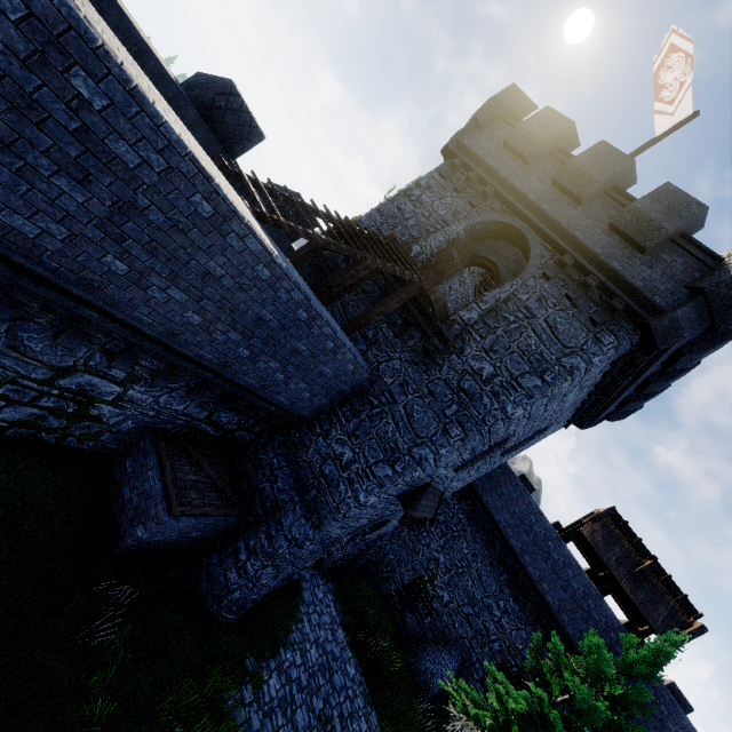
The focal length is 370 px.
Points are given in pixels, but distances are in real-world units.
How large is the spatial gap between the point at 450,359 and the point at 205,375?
7.03 metres

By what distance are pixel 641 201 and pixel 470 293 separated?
987cm

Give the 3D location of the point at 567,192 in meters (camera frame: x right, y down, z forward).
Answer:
(6.43, -5.52, 11.66)

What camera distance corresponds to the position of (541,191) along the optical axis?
12156 mm

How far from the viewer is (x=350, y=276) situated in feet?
29.4

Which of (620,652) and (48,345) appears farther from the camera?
(620,652)

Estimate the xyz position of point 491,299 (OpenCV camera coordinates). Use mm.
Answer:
(3951, -2111, 11547)

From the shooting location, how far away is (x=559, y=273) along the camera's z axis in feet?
37.2

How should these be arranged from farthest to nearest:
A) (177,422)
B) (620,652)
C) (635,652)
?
(620,652) → (635,652) → (177,422)

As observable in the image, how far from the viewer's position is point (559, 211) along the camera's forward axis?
460 inches

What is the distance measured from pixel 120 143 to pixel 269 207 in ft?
21.5

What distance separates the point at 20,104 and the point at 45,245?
5.22 ft

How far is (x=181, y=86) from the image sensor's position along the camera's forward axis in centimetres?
768

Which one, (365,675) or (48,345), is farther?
(365,675)

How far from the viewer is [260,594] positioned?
33.2 feet

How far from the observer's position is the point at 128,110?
394cm

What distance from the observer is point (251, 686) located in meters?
9.14

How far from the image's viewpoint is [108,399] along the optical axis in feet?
25.7

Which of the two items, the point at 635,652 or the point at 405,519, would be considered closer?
the point at 405,519

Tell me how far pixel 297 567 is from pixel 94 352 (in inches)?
375

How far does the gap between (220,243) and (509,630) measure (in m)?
23.5

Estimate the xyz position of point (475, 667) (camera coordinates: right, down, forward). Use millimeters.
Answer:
(5815, 16044, 19484)

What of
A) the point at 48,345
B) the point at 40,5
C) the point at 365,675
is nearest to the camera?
the point at 40,5
